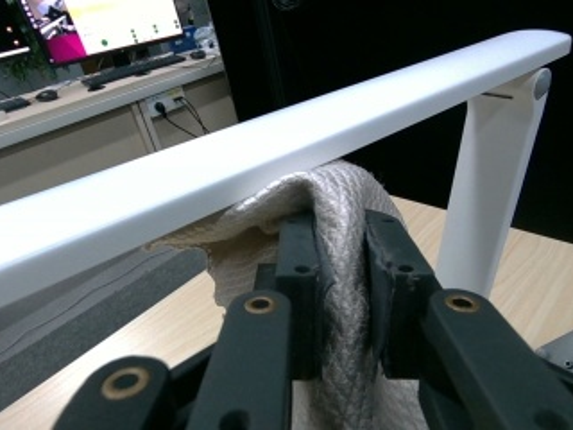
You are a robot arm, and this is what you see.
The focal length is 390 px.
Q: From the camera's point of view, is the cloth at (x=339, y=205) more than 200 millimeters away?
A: no
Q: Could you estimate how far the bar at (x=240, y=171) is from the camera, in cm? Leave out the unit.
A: 9.2
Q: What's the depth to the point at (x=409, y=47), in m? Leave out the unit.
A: 1.146
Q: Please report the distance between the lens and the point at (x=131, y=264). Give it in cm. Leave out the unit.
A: 179.7
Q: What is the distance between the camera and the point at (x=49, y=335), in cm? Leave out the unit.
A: 149.0
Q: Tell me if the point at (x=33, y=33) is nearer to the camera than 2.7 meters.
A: yes
